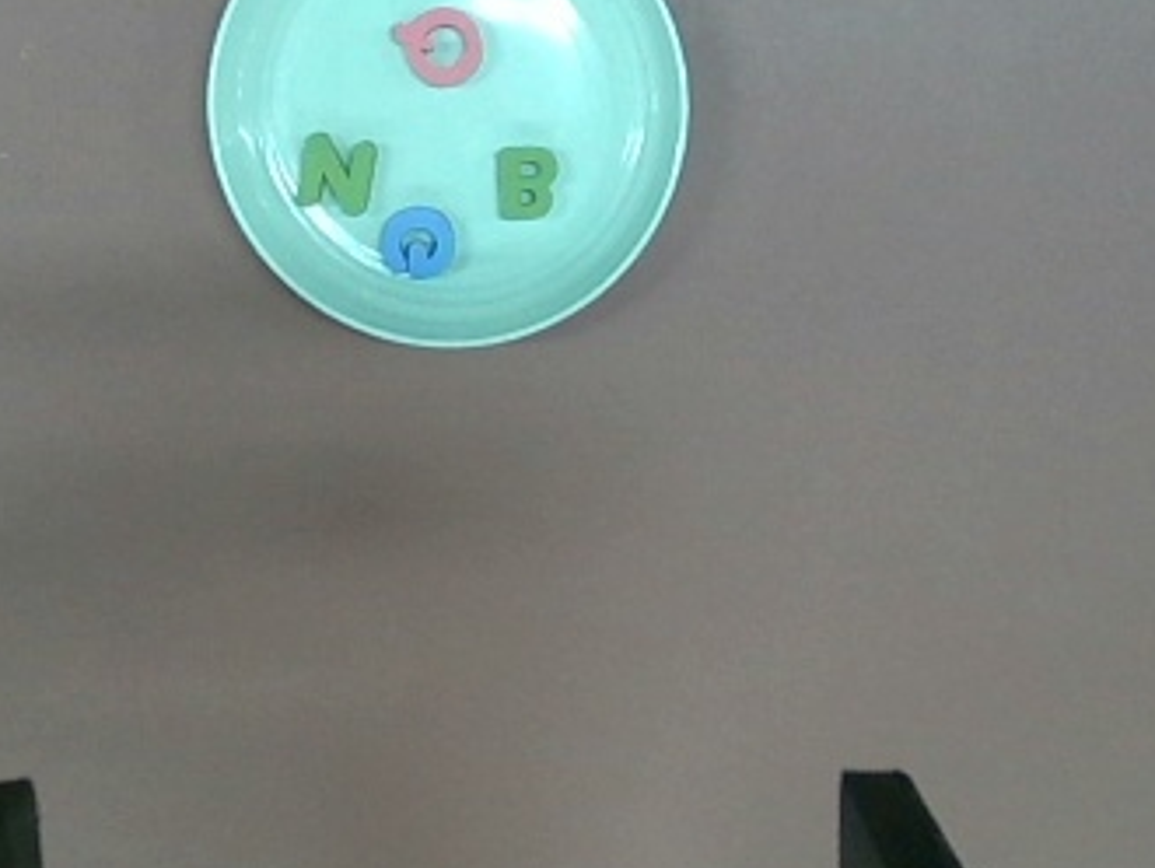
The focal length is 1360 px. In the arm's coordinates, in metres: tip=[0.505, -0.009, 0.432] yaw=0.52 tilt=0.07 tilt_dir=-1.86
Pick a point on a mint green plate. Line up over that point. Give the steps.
Mint green plate: pixel (446, 64)
Going straight down, the gripper lands at: (542, 287)
Gap right in the image ≈ -0.040 m
Gap up in the image ≈ 0.095 m
Image right, in the arm's axes = (cos(yaw), sin(yaw)) = (cos(0.52), sin(0.52)) = (0.868, 0.497)
Image up, in the arm's axes = (-sin(yaw), cos(yaw)) = (-0.497, 0.868)
Move = gap right × image right + gap up × image up = -0.040 × (0.868, 0.497) + 0.095 × (-0.497, 0.868) = (-0.082, 0.063) m
Target = tip + move = (0.505, -0.009) + (-0.082, 0.063) = (0.423, 0.054) m
Length of the move = √((-0.082)² + 0.063²) = 0.103 m
Lined up to begin with (within 0.02 m)? 0.103 ≥ 0.02, so no
